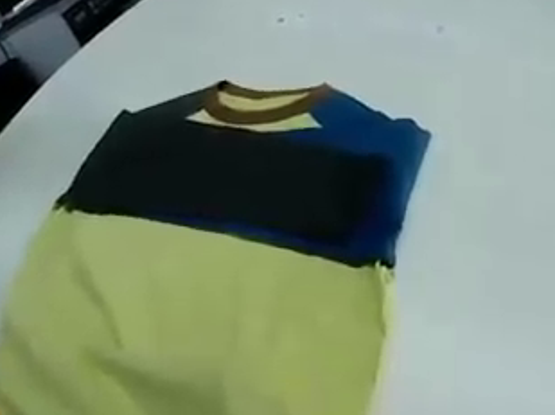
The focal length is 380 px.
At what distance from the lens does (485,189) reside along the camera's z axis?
0.276m

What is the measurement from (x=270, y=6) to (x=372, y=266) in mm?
531

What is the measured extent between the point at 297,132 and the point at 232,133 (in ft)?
0.205

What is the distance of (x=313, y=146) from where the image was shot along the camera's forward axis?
1.081 ft

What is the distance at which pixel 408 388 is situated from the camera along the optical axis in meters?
0.193

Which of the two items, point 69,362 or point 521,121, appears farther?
point 521,121

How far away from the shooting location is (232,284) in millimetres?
260

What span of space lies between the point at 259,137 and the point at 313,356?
210mm

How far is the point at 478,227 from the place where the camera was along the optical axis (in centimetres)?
25.5

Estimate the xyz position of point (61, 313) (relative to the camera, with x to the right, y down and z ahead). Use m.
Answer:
(-0.185, 0.080, 0.277)

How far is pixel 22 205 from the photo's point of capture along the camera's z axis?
15.60 inches

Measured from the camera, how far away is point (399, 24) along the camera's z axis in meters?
0.483

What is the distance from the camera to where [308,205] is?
0.948 ft

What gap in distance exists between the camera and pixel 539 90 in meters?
0.358

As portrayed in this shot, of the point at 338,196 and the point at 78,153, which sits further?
the point at 78,153

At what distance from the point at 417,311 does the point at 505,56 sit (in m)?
0.395

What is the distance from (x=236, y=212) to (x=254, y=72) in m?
0.222

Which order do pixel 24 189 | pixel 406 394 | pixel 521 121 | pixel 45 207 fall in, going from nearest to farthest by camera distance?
pixel 406 394, pixel 521 121, pixel 45 207, pixel 24 189

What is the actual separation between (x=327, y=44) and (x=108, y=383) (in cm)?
45.0

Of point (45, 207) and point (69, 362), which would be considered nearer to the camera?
point (69, 362)

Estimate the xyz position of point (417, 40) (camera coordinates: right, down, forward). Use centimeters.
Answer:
(17.8, -23.3, 44.6)

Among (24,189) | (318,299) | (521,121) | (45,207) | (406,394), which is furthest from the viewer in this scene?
(24,189)

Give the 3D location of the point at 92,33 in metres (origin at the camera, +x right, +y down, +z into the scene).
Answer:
(-1.043, -1.109, 1.890)
